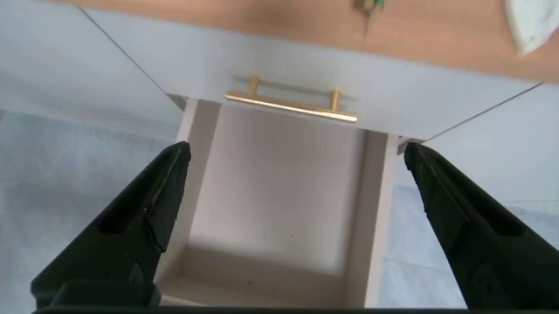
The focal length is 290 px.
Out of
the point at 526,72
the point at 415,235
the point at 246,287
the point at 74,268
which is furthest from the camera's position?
the point at 415,235

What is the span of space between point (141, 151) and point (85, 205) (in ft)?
0.825

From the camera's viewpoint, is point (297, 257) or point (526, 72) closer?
point (526, 72)

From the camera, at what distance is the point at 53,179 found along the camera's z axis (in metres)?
0.945

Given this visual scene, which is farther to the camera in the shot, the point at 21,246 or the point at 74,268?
the point at 21,246

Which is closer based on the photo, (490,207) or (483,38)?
(490,207)

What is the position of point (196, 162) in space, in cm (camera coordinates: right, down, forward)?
(-14.7, 1.2, 51.0)

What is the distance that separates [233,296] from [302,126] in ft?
1.122

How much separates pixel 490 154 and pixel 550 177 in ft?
0.536

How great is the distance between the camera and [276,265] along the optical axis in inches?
21.31

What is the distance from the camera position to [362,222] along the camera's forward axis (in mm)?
491

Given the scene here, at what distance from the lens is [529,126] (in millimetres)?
295

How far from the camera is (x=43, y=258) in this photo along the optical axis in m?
0.919

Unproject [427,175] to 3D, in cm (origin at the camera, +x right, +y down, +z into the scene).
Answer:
(5.7, 0.8, 10.8)

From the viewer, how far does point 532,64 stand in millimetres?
201

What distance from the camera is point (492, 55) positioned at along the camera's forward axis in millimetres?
202

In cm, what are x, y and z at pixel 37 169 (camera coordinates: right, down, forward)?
(-81.1, 4.6, 95.3)

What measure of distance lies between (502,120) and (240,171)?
0.413 meters

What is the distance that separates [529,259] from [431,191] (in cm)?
3.8

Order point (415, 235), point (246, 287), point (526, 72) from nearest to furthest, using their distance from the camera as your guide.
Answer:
point (526, 72)
point (246, 287)
point (415, 235)

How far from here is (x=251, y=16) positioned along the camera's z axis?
20.9cm

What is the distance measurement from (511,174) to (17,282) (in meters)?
1.368

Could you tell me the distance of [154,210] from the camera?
8.9cm
